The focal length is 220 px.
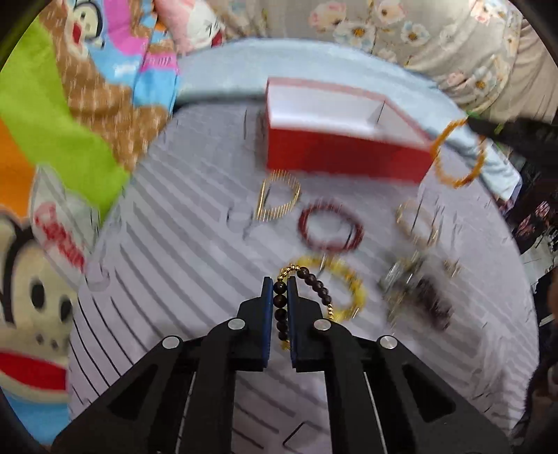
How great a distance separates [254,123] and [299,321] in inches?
12.47

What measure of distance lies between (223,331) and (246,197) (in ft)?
0.55

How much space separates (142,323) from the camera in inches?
5.30

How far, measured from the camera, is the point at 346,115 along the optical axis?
0.35 meters

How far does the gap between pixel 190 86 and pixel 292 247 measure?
0.38m

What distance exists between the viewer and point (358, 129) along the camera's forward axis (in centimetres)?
34.1

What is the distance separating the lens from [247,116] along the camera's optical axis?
0.33 meters

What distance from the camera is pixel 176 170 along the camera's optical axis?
0.772 ft

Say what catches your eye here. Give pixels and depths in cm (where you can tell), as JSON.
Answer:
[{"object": "striped sheet", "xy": [181, 265], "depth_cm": 16.9}, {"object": "yellow bead bracelet", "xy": [352, 279]}, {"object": "gold chain", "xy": [279, 201]}, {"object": "dark red bracelet", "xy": [330, 227]}, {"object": "dark bead bracelet", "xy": [316, 283]}]

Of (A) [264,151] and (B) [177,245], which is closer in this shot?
(B) [177,245]

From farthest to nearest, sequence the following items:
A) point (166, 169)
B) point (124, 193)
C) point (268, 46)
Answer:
point (268, 46)
point (166, 169)
point (124, 193)

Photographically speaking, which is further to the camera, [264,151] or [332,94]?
[332,94]

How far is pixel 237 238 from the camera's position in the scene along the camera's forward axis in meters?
0.19

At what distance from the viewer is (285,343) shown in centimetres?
14.3

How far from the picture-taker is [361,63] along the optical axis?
714 mm

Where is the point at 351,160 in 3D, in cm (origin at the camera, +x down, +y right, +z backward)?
(-7.7, 8.4, -23.2)

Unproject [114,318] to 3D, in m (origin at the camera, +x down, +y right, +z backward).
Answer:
(0.078, -0.140, -0.131)

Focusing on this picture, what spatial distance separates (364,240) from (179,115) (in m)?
0.37
